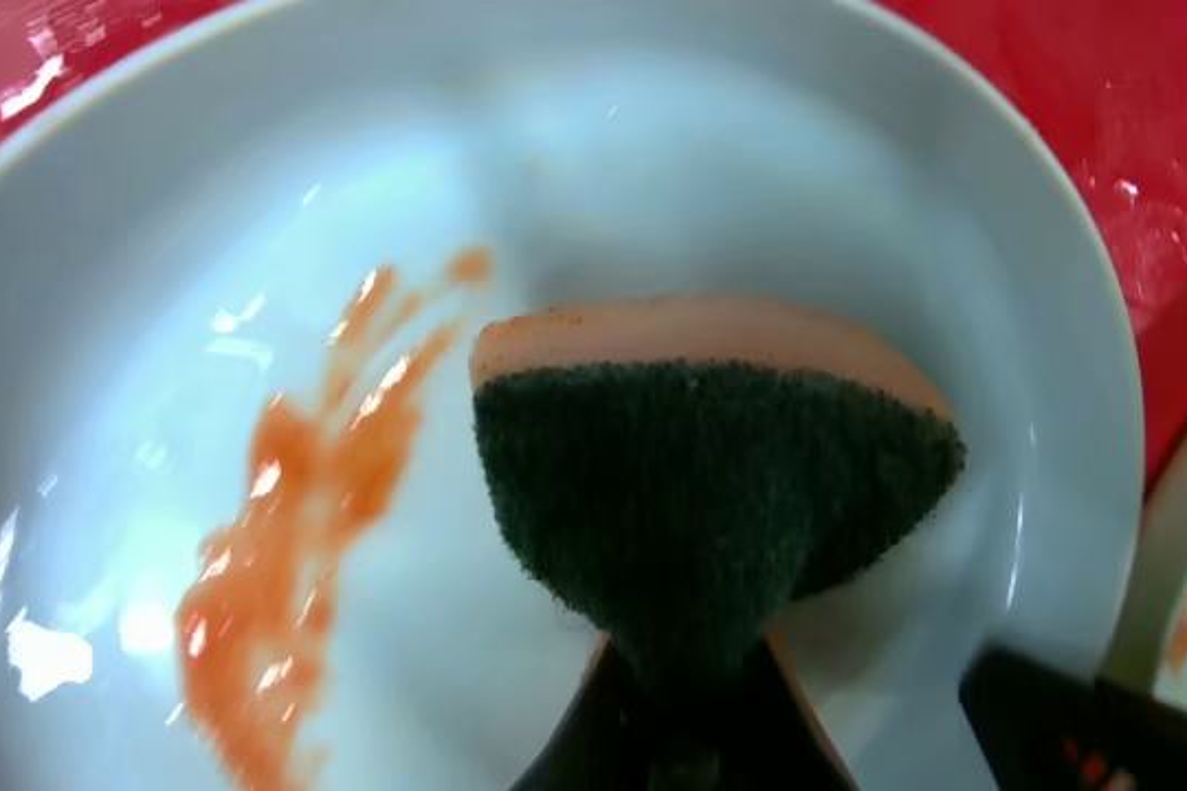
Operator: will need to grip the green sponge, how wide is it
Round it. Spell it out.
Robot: Two inches.
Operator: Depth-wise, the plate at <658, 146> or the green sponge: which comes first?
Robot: The green sponge.
